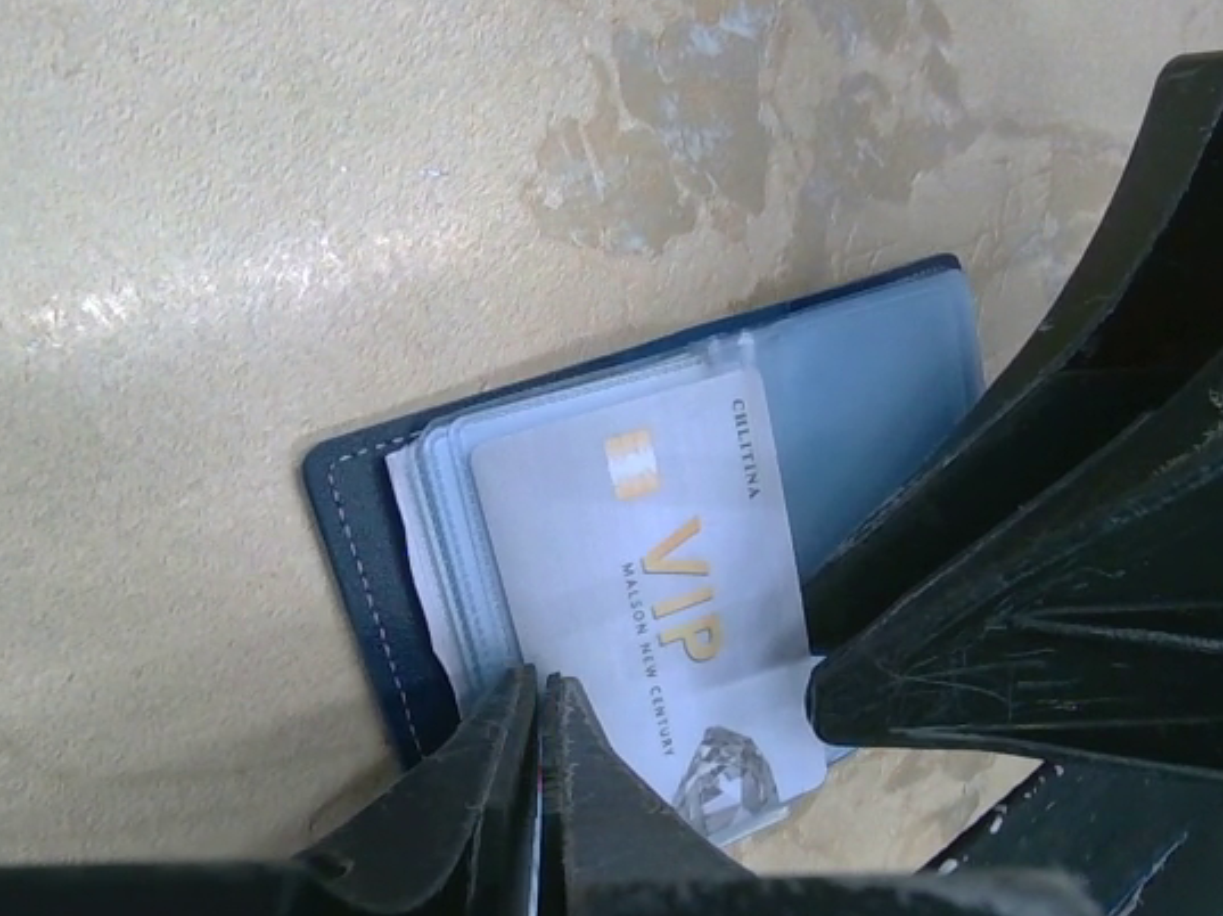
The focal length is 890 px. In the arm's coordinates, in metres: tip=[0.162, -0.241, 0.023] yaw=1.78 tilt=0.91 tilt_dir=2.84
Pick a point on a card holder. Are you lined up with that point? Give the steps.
Card holder: pixel (349, 486)
Going straight down, the gripper lands at: (506, 677)
Offset right in the image ≈ -0.030 m
Offset up in the image ≈ 0.034 m
Image right, in the arm's axes = (cos(yaw), sin(yaw)) = (cos(1.78), sin(1.78)) = (-0.208, 0.978)
Image up, in the arm's axes = (-sin(yaw), cos(yaw)) = (-0.978, -0.208)
Move = offset right × image right + offset up × image up = -0.030 × (-0.208, 0.978) + 0.034 × (-0.978, -0.208) = (-0.027, -0.036) m
Target = tip + move = (0.162, -0.241) + (-0.027, -0.036) = (0.135, -0.277) m
Distance to move = √((-0.027)² + (-0.036)²) = 0.045 m
Lined up (within 0.02 m)? 0.045 ≥ 0.02, so no
